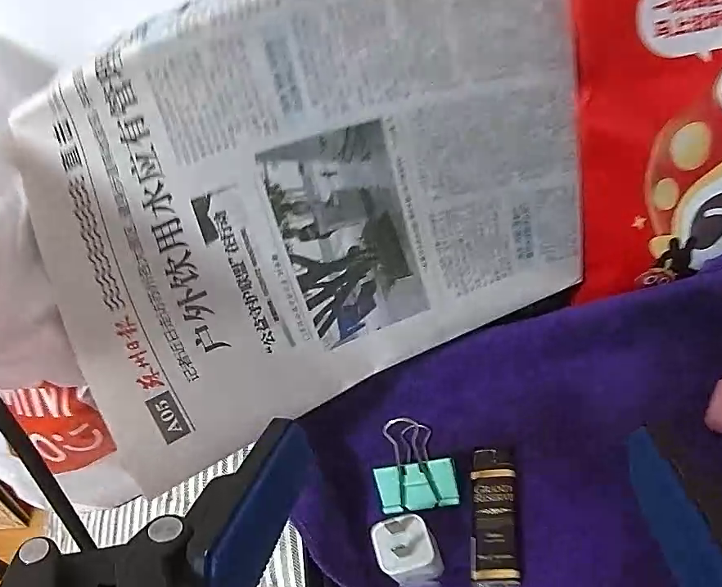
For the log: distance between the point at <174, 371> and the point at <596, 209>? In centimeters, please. 22.7 centimeters.
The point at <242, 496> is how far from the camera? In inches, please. 3.4 inches.
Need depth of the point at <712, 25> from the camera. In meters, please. 0.175 meters.
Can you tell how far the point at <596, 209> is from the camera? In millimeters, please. 248 millimeters.
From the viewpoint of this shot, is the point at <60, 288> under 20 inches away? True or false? True.
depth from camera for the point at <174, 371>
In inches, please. 8.3 inches.
